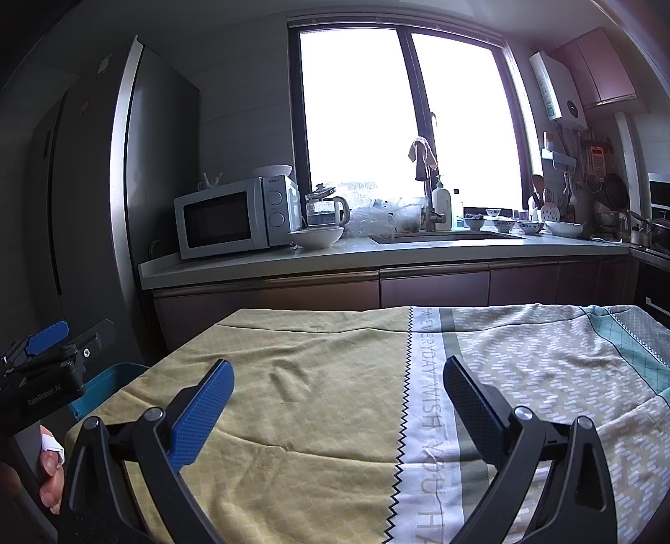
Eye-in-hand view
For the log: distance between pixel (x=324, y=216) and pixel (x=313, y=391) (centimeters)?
about 95.1 cm
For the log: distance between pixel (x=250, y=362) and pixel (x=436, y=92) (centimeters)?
about 160.9 cm
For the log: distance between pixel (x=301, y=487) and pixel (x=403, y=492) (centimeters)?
about 7.5 cm
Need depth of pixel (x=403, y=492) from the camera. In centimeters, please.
about 13.7 cm
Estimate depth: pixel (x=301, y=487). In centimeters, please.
about 14.9 cm
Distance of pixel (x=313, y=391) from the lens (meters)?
about 0.266 m
